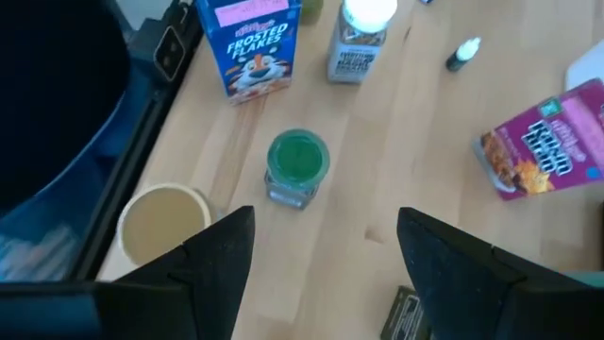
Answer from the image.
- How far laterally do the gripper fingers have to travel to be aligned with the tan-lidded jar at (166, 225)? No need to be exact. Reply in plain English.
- The side-to-side move that centers the gripper on the tan-lidded jar at (166, 225) is 4 in to the left.
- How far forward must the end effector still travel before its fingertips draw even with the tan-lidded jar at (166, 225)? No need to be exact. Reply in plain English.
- The remaining forward travel before the fingers are even with the tan-lidded jar at (166, 225) is 3 in.
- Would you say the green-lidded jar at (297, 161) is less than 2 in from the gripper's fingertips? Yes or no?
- No.
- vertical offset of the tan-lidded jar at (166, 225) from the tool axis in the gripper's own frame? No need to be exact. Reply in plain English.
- In the gripper's frame, the tan-lidded jar at (166, 225)'s up/down displacement from the approach line is 2 in down.
